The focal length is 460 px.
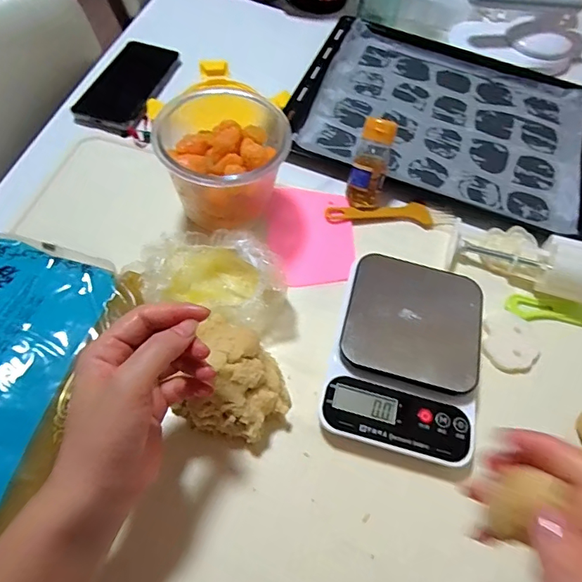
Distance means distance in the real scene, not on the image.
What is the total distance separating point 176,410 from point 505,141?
20.65 inches

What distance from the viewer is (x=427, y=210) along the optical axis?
51.9 centimetres

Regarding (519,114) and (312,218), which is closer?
(312,218)

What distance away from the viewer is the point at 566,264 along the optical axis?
0.443 meters

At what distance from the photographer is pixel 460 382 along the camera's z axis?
1.276 feet

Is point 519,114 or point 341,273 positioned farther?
point 519,114

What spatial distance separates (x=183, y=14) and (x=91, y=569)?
76.1 centimetres

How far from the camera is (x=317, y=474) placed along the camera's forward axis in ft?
1.238

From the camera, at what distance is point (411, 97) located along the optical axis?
639 mm

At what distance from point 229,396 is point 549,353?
1.035 ft

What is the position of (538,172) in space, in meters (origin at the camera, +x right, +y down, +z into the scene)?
(0.310, -0.148, 0.577)

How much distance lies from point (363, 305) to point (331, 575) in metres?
0.218

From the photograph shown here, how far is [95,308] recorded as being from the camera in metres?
0.386

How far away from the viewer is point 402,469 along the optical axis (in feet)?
1.231

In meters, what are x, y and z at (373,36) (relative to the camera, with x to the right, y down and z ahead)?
(0.124, -0.383, 0.693)

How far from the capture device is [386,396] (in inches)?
15.65

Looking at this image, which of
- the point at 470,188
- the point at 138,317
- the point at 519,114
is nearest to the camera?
the point at 138,317

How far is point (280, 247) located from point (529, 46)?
1.699ft

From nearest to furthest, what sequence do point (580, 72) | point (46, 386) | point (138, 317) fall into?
point (138, 317) → point (46, 386) → point (580, 72)

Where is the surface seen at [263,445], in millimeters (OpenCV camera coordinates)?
(-23, 130, 387)

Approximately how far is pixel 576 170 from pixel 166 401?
21.42 inches

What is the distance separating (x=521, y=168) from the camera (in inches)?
22.81

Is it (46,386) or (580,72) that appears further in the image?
(580,72)
